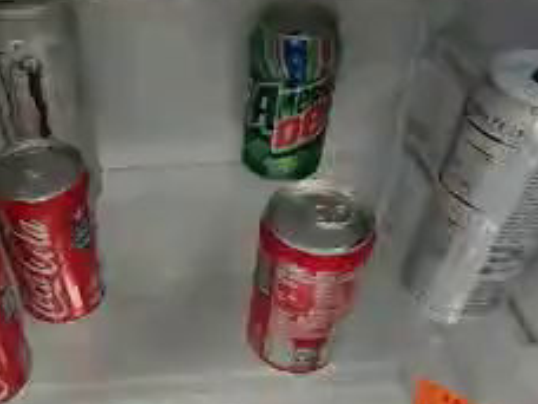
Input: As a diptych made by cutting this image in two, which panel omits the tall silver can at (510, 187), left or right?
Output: left
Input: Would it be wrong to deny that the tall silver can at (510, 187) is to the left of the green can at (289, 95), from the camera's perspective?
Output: no
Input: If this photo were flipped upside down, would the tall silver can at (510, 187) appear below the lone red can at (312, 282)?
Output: yes
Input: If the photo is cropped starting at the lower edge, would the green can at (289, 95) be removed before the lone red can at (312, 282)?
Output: no
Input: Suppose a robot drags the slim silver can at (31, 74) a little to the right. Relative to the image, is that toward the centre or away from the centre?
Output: toward the centre
